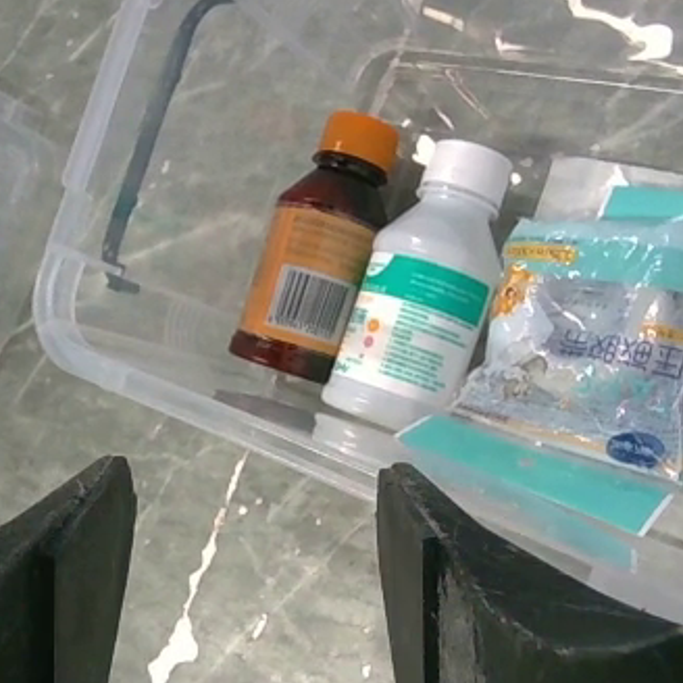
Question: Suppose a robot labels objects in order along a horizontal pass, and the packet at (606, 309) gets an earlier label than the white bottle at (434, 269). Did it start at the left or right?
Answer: right

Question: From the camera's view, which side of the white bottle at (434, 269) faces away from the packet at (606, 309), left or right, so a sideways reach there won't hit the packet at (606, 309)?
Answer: left

